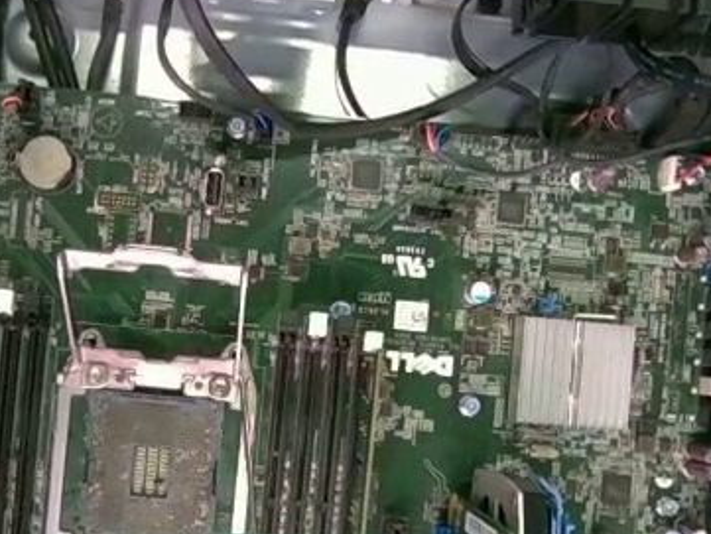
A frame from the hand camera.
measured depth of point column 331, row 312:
12 inches
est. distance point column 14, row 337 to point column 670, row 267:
10 inches
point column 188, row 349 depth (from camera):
12 inches
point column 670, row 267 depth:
13 inches
